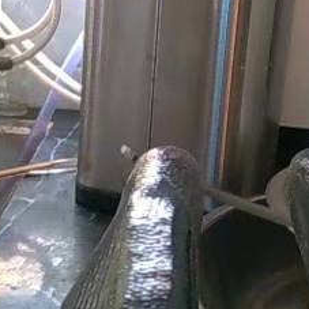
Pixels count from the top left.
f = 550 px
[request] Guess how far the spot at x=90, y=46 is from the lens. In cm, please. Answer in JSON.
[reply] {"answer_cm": 30.8}
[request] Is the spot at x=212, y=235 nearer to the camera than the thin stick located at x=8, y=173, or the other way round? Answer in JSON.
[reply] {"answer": "spot at x=212, y=235"}
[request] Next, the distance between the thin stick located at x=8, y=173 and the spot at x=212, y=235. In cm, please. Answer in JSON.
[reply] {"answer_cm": 18.9}
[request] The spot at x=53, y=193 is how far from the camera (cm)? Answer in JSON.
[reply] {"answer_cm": 34.1}
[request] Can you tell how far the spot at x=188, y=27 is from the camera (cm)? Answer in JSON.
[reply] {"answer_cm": 27.8}
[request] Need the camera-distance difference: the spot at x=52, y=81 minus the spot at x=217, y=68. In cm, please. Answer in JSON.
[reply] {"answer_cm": 19.9}
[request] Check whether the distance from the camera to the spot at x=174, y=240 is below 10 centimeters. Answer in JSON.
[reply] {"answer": true}
